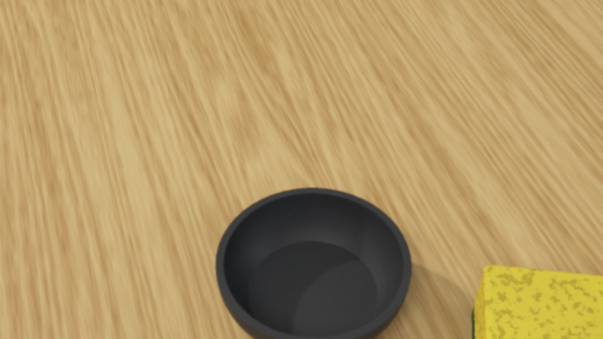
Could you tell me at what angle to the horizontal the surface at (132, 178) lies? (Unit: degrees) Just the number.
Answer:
0
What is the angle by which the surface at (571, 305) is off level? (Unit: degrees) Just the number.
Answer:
0
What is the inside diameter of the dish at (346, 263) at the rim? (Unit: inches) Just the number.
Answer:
2.9
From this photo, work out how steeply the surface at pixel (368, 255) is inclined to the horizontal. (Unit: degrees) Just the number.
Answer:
51
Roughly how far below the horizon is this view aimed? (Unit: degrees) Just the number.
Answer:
46
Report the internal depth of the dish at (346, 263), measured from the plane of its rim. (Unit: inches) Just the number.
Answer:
0.9
